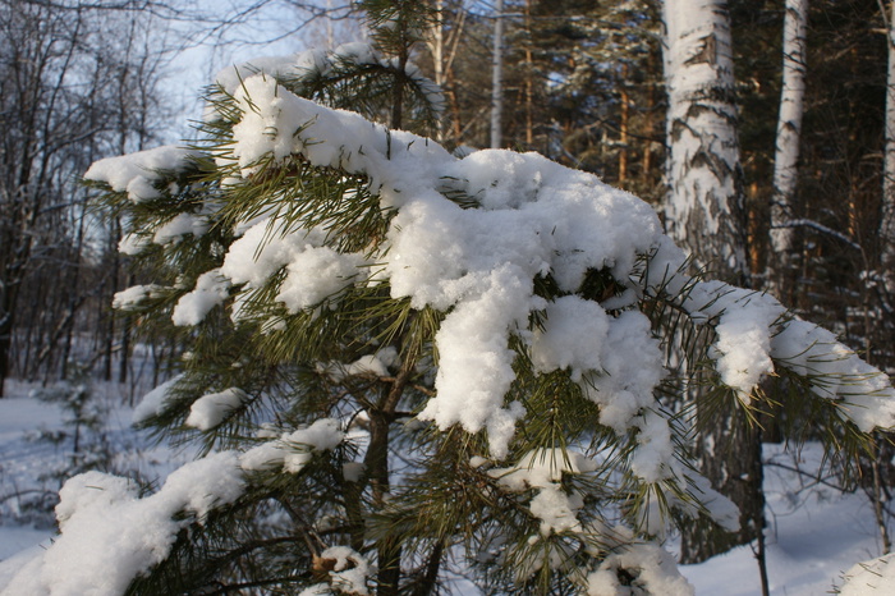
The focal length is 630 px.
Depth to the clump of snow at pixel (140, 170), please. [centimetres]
Close to 83.7 centimetres.
